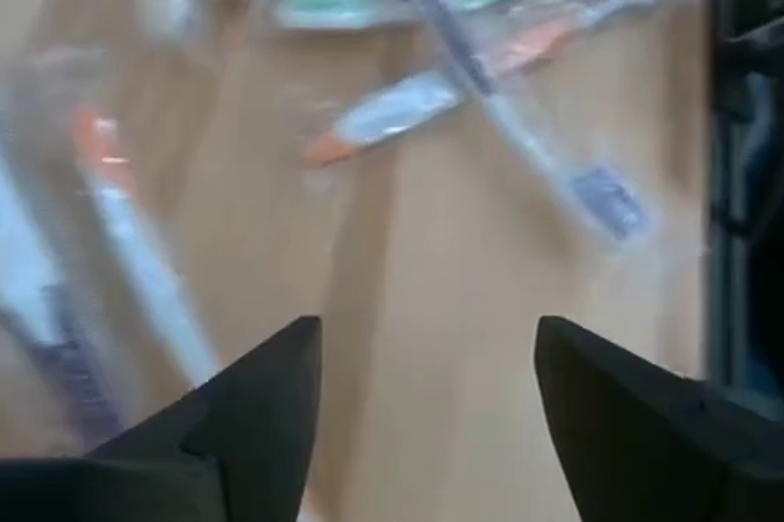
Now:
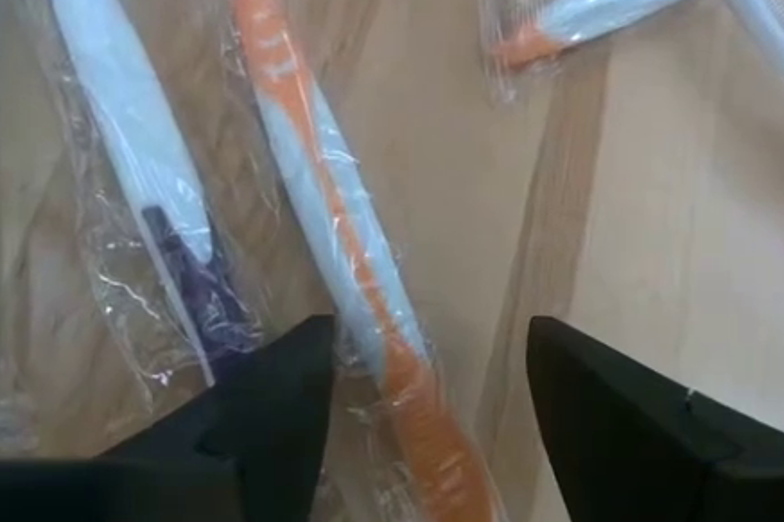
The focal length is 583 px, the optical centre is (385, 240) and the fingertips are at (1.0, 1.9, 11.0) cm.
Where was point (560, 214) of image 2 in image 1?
[360, 276]
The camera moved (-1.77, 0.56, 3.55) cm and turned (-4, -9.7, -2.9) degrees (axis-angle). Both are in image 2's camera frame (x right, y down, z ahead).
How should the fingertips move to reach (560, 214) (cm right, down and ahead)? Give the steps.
Match in image 1: (360, 276)
Lens distortion: small
With the camera's turn undone = (360, 276) rotated by (4, 9.7, 2.9) degrees = (458, 236)
Shift in x = 458 − 560 = -102 px
Pixels from centre = 458 − 385 = 73 px
Depth = (focal length × move right − pixels from centre × move ahead) / shift = (583 × (-1.77) − 73 × 3.55) / (-102) = (-1031.91 − 259.15) / (-102) = -1291.06 / (-102) = 12.7 cm
Right of the camera = (x − centre x) × depth / focal length = (560 − 385) × 12.7 / 583 = 3.8 cm
Down from the camera = (y − centre y) × depth / focal length = (214 − 240) × 12.7 / 583 = -0.6 cm
From the fingertips = (right, down, depth) − fingertips = (3.8, -0.6, 12.7) − (1.0, 1.9, 11.0) = (2.8, -2.5, 1.7) cm
Between the fingers? no
